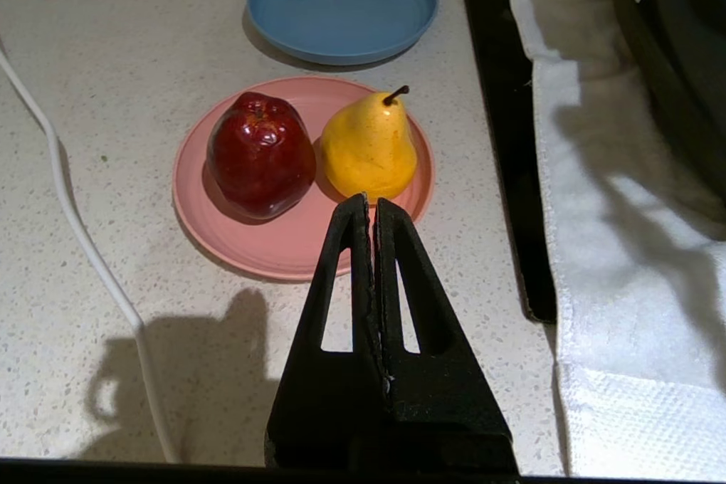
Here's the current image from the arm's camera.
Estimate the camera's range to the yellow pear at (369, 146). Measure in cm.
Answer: 30.3 cm, roughly.
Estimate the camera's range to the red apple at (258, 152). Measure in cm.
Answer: 28.3 cm, roughly.
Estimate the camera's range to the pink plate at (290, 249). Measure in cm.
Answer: 31.3 cm, roughly.
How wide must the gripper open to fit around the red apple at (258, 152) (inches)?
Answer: Close to 2.9 in.
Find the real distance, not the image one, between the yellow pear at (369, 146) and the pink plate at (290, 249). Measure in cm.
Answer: Around 8.6 cm, point to point.
